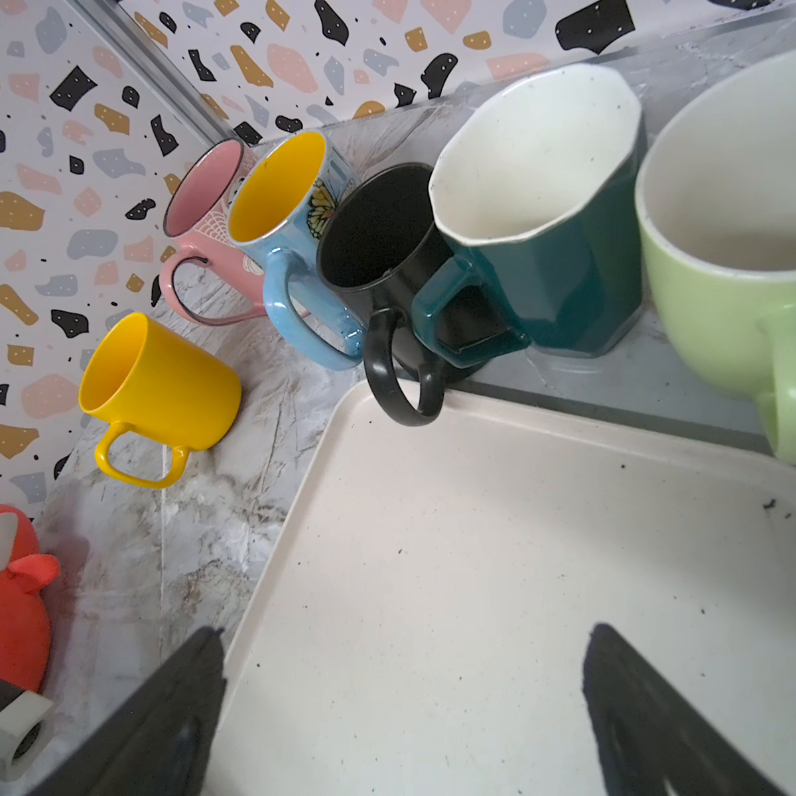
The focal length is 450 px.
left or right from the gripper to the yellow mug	left
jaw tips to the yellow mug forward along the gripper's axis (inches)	9.4
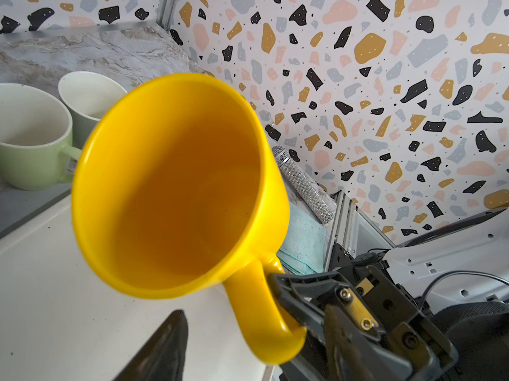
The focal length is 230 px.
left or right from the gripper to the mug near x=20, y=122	left
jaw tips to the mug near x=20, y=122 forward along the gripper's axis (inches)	8.7
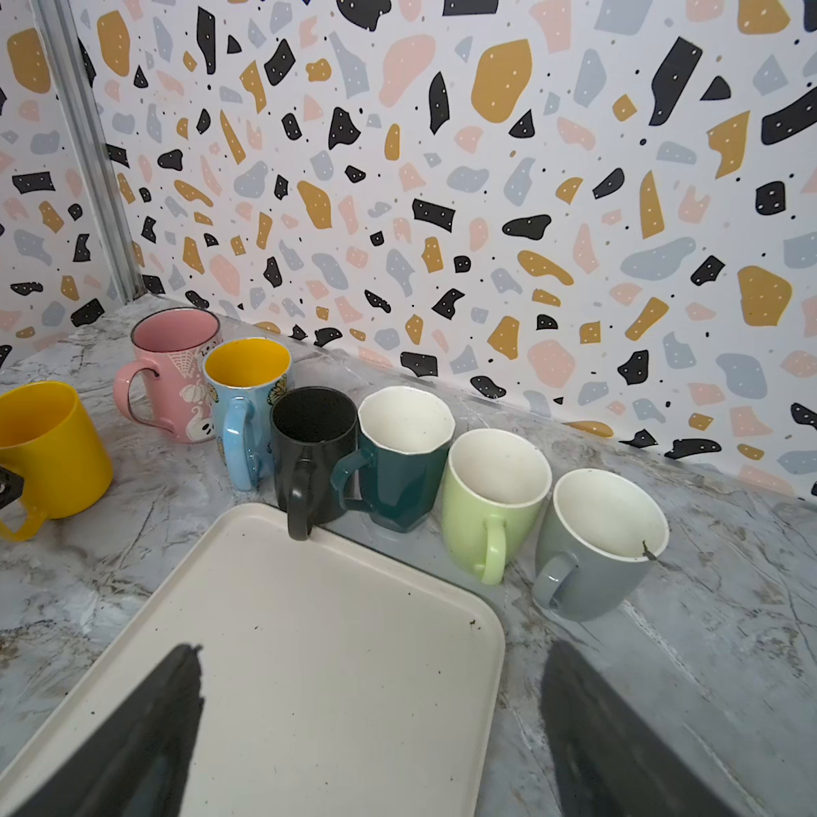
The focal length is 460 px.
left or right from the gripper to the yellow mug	left
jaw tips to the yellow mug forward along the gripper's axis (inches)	11.0
